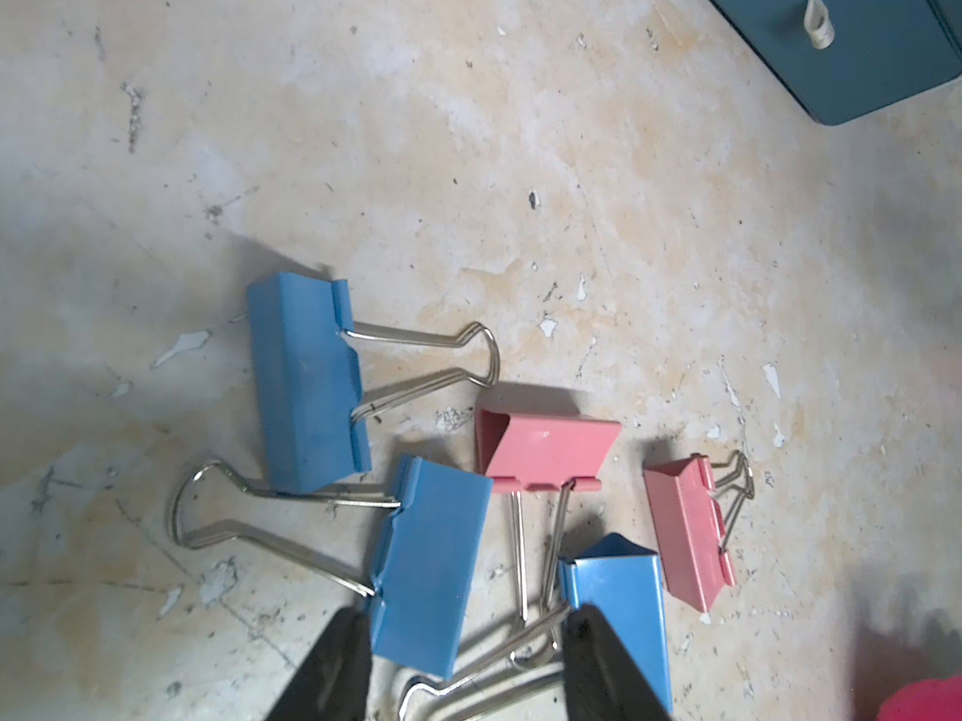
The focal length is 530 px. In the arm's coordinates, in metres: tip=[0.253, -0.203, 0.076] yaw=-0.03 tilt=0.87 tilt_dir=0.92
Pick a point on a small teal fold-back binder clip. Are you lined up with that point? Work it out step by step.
Small teal fold-back binder clip: pixel (439, 503)
Spot straight below the gripper: (345, 567)
Offset right in the picture ≈ 0.024 m
Offset up in the picture ≈ 0.016 m
Picture right, in the arm's axes = (cos(yaw), sin(yaw)) = (cos(-0.03), sin(-0.03)) = (1.000, -0.030)
Picture up, in the arm's axes = (-sin(yaw), cos(yaw)) = (0.030, 1.000)
Move = offset right * picture right + offset up * picture up = 0.024 * (1.000, -0.030) + 0.016 * (0.030, 1.000) = (0.024, 0.015) m
Goal = tip + move = (0.253, -0.203) + (0.024, 0.015) = (0.277, -0.188) m
Distance to move = sqrt(0.024^2 + 0.015^2) = 0.028 m
Lined up (within 0.02 m)? 0.028 >= 0.02, so no
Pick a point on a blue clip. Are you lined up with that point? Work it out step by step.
Blue clip: pixel (613, 579)
Spot straight below the gripper: (345, 567)
Offset right in the picture ≈ 0.088 m
Offset up in the picture ≈ -0.011 m
Picture right, in the arm's axes = (cos(yaw), sin(yaw)) = (cos(-0.03), sin(-0.03)) = (1.000, -0.030)
Picture up, in the arm's axes = (-sin(yaw), cos(yaw)) = (0.030, 1.000)
Move = offset right * picture right + offset up * picture up = 0.088 * (1.000, -0.030) + (-0.011) * (0.030, 1.000) = (0.088, -0.014) m
Goal = tip + move = (0.253, -0.203) + (0.088, -0.014) = (0.341, -0.217) m
Distance to move = sqrt(0.088^2 + (-0.014)^2) = 0.089 m
Lined up (within 0.02 m)? 0.089 >= 0.02, so no
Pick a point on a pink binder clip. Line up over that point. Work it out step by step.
Pink binder clip: pixel (687, 490)
Spot straight below the gripper: (345, 567)
Offset right in the picture ≈ 0.134 m
Offset up in the picture ≈ 0.014 m
Picture right, in the arm's axes = (cos(yaw), sin(yaw)) = (cos(-0.03), sin(-0.03)) = (1.000, -0.030)
Picture up, in the arm's axes = (-sin(yaw), cos(yaw)) = (0.030, 1.000)
Move = offset right * picture right + offset up * picture up = 0.134 * (1.000, -0.030) + 0.014 * (0.030, 1.000) = (0.134, 0.010) m
Goal = tip + move = (0.253, -0.203) + (0.134, 0.010) = (0.387, -0.193) m
Distance to move = sqrt(0.134^2 + 0.010^2) = 0.134 m
Lined up to begin with (within 0.02 m)? 0.134 >= 0.02, so no
